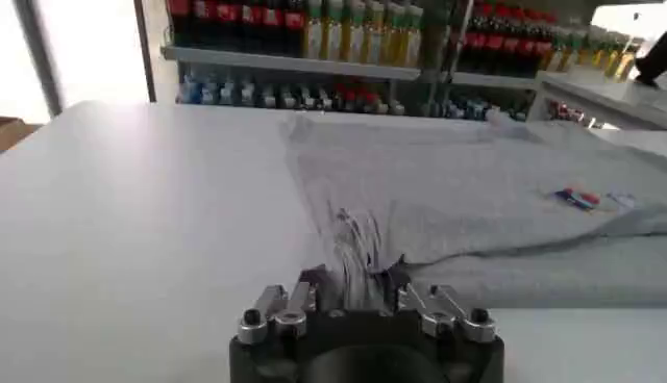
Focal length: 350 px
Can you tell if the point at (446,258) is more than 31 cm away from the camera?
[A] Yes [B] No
B
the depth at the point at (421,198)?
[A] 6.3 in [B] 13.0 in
B
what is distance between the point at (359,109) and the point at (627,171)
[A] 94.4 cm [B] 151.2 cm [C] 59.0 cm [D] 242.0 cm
A
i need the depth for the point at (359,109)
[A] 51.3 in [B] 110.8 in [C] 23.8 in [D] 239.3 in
A
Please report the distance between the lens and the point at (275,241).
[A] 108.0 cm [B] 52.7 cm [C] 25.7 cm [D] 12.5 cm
C
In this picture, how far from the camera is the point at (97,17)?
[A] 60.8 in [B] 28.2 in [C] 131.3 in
A
